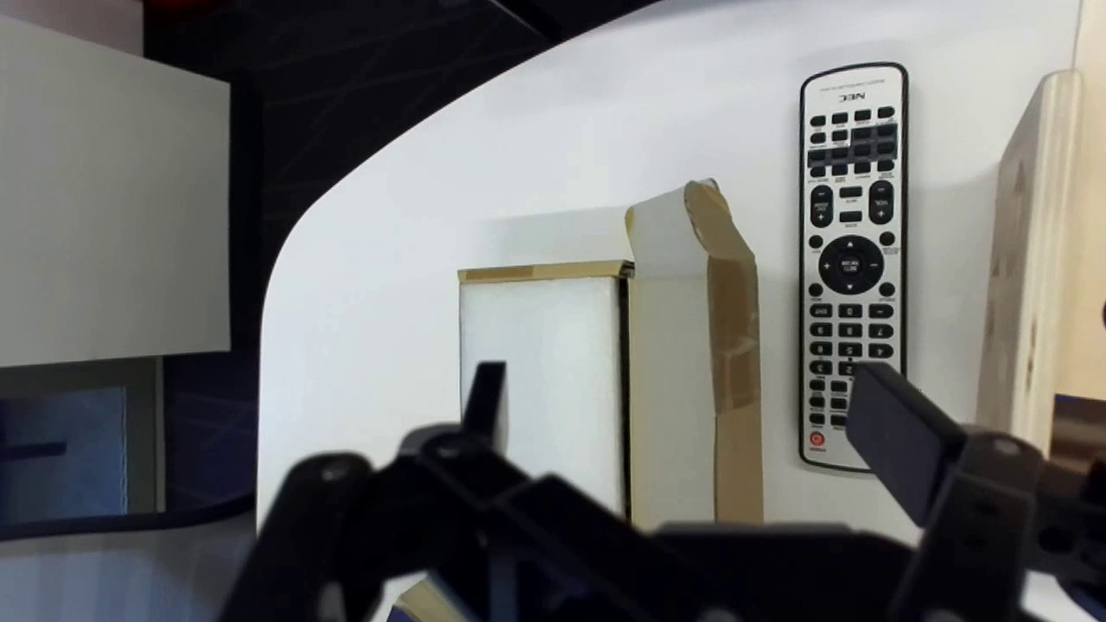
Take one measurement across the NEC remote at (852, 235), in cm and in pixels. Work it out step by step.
Actual size ≈ 20.5 cm
Endpoints: (851, 470), (854, 65)
Size in the image = √((854 − 851)² + (470 − 65)²) = 405 px
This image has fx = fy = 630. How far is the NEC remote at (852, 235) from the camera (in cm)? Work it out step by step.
Depth = focal length × actual size ÷ size in the image = 630 × 20.5 ÷ 405 = 31.9 cm
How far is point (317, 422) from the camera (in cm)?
55.3
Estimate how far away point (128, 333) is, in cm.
152.8
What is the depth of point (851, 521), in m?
0.341
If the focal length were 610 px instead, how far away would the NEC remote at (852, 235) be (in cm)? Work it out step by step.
Depth = focal length × actual size ÷ size in the image = 610 × 20.5 ÷ 405 = 30.9 cm
